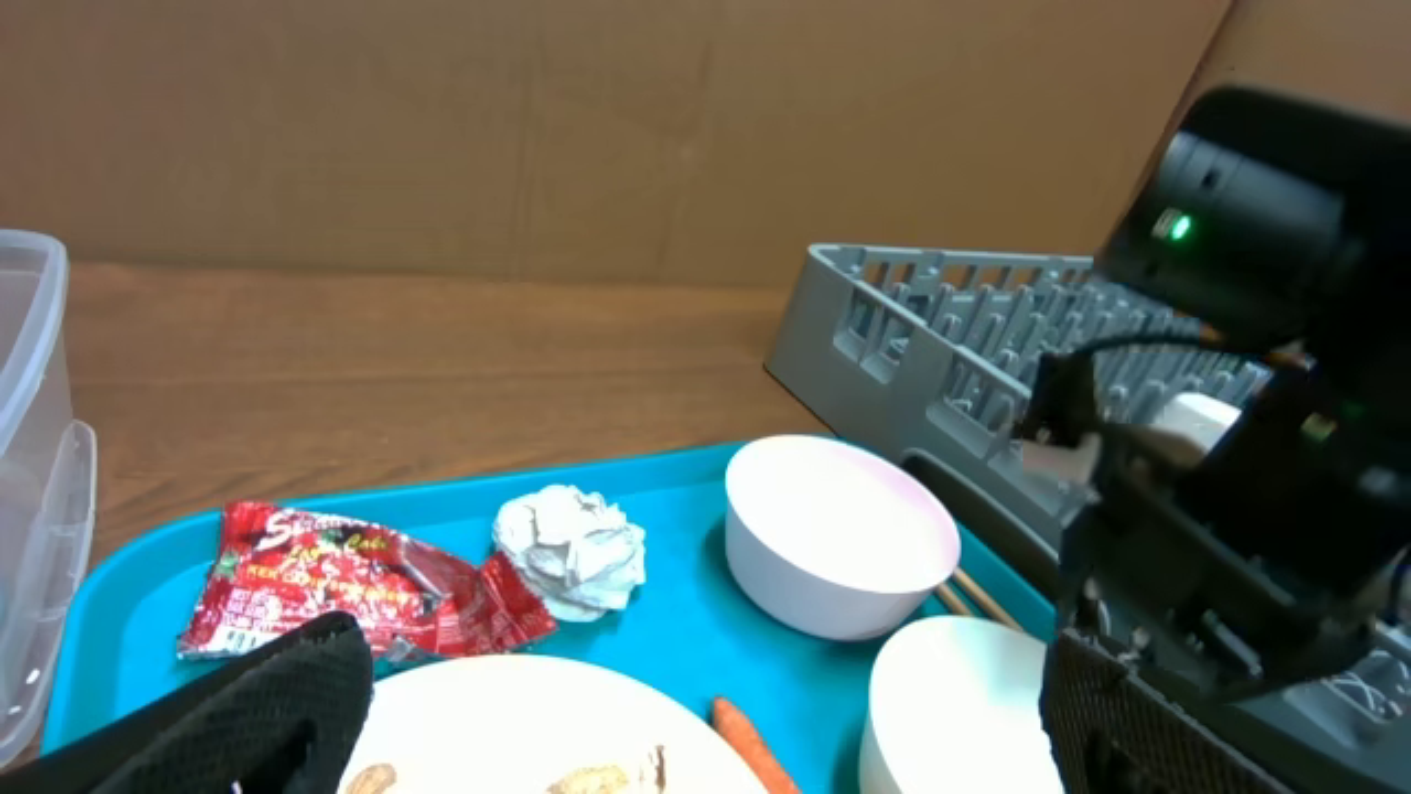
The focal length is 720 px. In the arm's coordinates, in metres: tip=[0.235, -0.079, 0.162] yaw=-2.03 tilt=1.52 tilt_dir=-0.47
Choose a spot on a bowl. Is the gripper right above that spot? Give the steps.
Bowl: pixel (841, 530)
Going straight down, the gripper lands: below the picture
Gap right in the picture ≈ 0.098 m
Gap up in the picture ≈ 0.203 m
Picture right, in the arm's axes = (cos(yaw), sin(yaw)) = (cos(-2.03), sin(-2.03)) = (-0.443, -0.896)
Picture up, in the arm's axes = (-sin(yaw), cos(yaw)) = (0.896, -0.443)
Move = gap right × picture right + gap up × picture up = 0.098 × (-0.443, -0.896) + 0.203 × (0.896, -0.443) = (0.138, -0.178) m
Target = tip + move = (0.235, -0.079) + (0.138, -0.178) = (0.373, -0.257) m
Length of the move = √(0.138² + (-0.178)²) = 0.225 m
Lined up (within 0.02 m)? 0.225 ≥ 0.02, so no
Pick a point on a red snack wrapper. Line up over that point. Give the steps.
Red snack wrapper: pixel (305, 563)
Going straight down, the gripper lands: below the picture
Gap right in the picture ≈ -0.125 m
Gap up in the picture ≈ 0.145 m
Picture right, in the arm's axes = (cos(yaw), sin(yaw)) = (cos(-2.03), sin(-2.03)) = (-0.443, -0.896)
Picture up, in the arm's axes = (-sin(yaw), cos(yaw)) = (0.896, -0.443)
Move = gap right × picture right + gap up × picture up = -0.125 × (-0.443, -0.896) + 0.145 × (0.896, -0.443) = (0.185, 0.048) m
Target = tip + move = (0.235, -0.079) + (0.185, 0.048) = (0.420, -0.031) m
Length of the move = √(0.185² + 0.048²) = 0.191 m
Lined up to begin with (within 0.02 m)? 0.191 ≥ 0.02, so no
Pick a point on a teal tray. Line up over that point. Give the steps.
Teal tray: pixel (693, 640)
Going straight down, the gripper lands: below the picture
Gap right in the picture ≈ 0.036 m
Gap up in the picture ≈ 0.161 m
Picture right, in the arm's axes = (cos(yaw), sin(yaw)) = (cos(-2.03), sin(-2.03)) = (-0.443, -0.896)
Picture up, in the arm's axes = (-sin(yaw), cos(yaw)) = (0.896, -0.443)
Move = gap right × picture right + gap up × picture up = 0.036 × (-0.443, -0.896) + 0.161 × (0.896, -0.443) = (0.128, -0.104) m
Target = tip + move = (0.235, -0.079) + (0.128, -0.104) = (0.363, -0.183) m
Length of the move = √(0.128² + (-0.104)²) = 0.165 m
Lined up to begin with (within 0.02 m)? 0.165 ≥ 0.02, so no
